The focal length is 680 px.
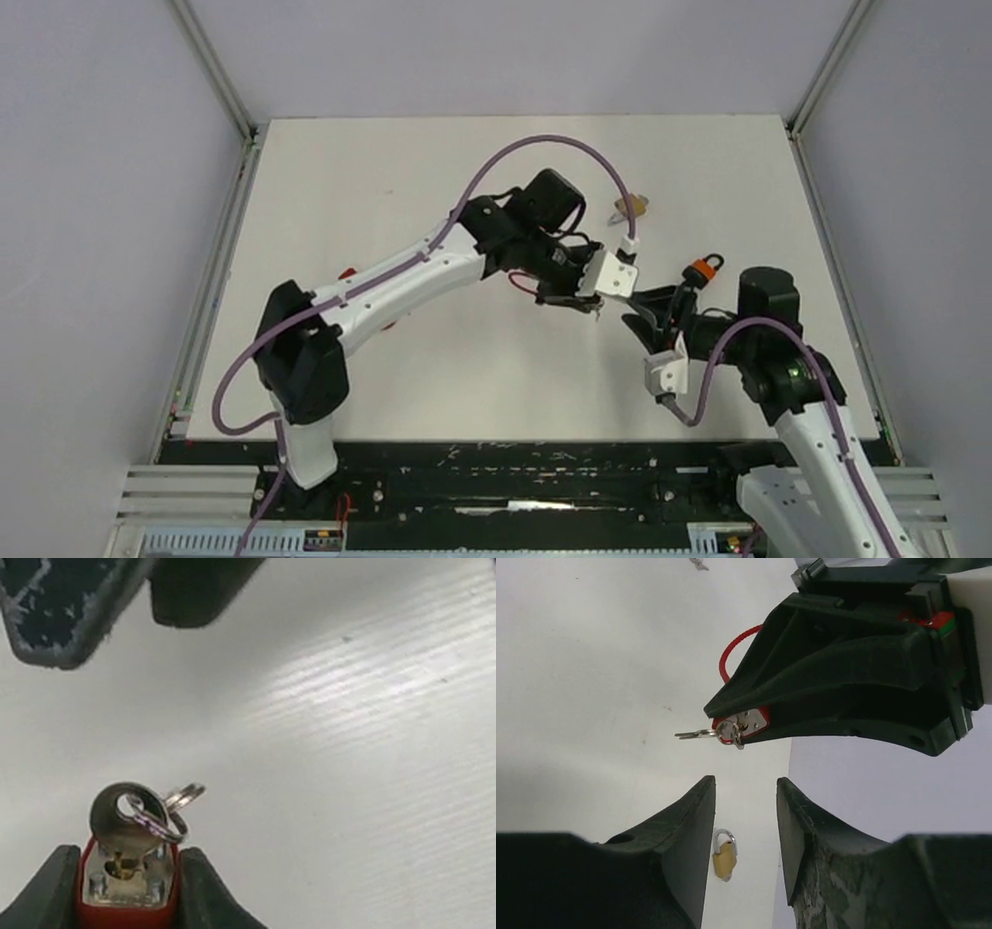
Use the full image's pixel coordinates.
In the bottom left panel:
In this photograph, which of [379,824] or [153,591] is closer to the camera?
[153,591]

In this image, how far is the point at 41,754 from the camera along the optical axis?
0.32 m

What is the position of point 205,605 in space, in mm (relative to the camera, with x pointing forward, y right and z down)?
(116, -7, -23)

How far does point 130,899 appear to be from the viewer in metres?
0.11

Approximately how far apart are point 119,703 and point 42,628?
23.0cm

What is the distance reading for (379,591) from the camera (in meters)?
0.31

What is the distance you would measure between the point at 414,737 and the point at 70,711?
0.16 m

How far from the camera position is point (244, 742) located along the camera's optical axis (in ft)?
1.03

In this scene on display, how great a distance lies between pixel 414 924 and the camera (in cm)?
31.2

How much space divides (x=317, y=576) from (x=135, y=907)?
0.23 metres

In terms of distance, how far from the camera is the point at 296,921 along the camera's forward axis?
1.029 ft

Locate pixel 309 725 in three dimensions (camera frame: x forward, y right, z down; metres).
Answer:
(0.312, 0.026, -0.008)

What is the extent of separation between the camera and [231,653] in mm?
313

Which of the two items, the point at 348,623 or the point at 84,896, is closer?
the point at 84,896

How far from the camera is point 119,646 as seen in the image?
1.035 ft

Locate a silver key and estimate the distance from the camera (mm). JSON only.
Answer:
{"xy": [135, 814], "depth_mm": 127}

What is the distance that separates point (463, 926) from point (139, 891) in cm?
23.0
